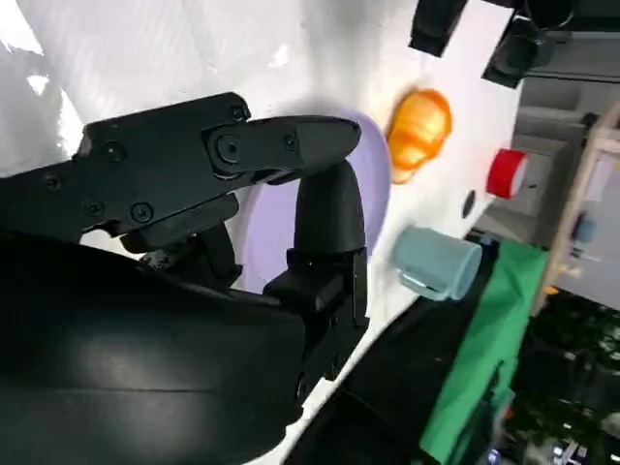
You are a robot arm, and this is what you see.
Operator: Who is nearer to the camera, the mug at pixel (436,262) or the plate at pixel (276,218)? Answer in a sentence.
Robot: In this photo, of the mug at pixel (436,262) and the plate at pixel (276,218), the one closer to the camera is the plate.
Operator: I need to know: is the point at (478,348) nearer the camera than the point at (554,378) is? Answer yes or no.
Robot: yes
Operator: Of the point at (581,257) and the point at (301,29), is the latter farther from the camera? Answer yes or no.
Robot: no
